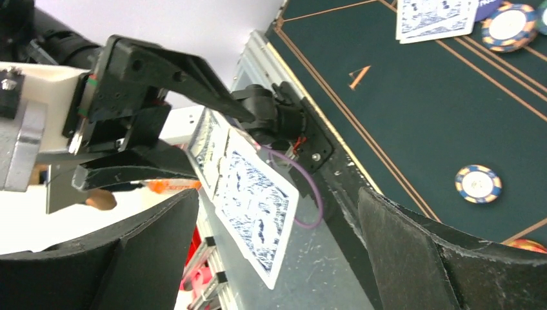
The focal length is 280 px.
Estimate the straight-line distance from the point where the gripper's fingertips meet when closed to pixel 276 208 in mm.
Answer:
9

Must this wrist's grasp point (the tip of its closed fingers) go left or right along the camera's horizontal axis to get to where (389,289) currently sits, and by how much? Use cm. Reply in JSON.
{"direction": "right", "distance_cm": 4.4}

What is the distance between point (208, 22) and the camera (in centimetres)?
62.3

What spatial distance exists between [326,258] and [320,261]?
1.6cm

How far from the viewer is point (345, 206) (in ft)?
1.494

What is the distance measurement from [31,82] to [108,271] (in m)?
0.146

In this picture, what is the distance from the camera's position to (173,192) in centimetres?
81.7

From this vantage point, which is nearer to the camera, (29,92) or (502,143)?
(29,92)

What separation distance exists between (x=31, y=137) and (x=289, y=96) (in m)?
0.463

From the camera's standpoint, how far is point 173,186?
0.798 metres

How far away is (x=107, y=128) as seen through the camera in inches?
8.65

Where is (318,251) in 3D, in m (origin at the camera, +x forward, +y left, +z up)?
(0.496, -0.070, -0.164)

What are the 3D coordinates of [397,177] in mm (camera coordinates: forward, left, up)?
(390, -165, -27)

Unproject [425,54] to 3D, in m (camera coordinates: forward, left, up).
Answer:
(0.362, -0.192, 0.136)

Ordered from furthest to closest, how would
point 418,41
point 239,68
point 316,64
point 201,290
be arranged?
point 201,290, point 239,68, point 316,64, point 418,41

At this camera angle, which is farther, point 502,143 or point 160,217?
point 502,143

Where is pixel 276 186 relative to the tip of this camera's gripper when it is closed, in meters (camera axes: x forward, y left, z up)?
(0.010, -0.001, 0.011)

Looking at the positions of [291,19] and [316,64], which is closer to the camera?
[316,64]

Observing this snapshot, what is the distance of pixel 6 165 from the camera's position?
14.1 cm

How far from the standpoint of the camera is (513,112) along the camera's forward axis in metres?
0.290

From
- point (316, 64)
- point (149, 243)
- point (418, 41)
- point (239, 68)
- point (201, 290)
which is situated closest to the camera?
point (149, 243)

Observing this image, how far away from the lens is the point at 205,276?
81.6cm

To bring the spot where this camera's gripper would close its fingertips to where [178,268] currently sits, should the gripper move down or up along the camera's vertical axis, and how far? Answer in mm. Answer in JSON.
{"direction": "down", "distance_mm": 20}

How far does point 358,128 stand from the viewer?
442mm

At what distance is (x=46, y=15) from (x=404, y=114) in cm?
39.8

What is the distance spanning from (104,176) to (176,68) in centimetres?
9.9

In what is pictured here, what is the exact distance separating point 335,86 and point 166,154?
0.320 meters
